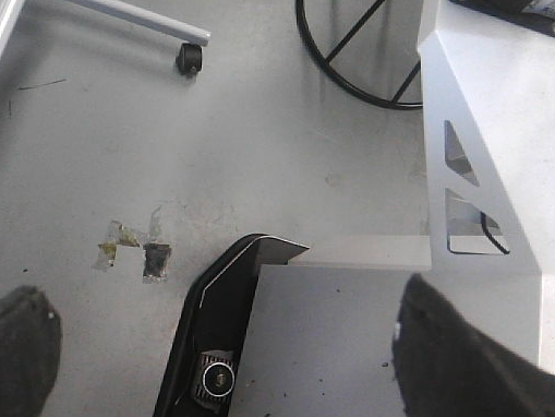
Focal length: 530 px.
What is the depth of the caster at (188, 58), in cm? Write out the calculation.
True size ≈ 6.1 cm
Edges: (186, 75), (191, 44)
Size in pixels = √((191 - 186)² + (75 - 44)²) = 31 px
Distance = focal length · true size / size in pixels = 530 · 6.1 / 31 = 104.3 cm
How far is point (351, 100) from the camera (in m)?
1.186
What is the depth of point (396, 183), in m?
1.173
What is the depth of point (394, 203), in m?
1.163
